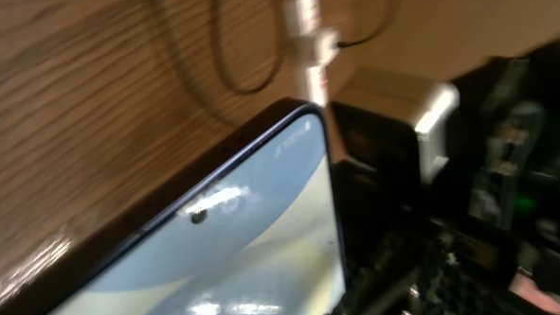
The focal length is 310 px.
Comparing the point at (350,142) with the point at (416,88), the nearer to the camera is the point at (416,88).
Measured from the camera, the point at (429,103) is 10.9 cm away.
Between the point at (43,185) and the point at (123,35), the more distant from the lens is the point at (123,35).
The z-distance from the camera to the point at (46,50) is 18.8 cm.
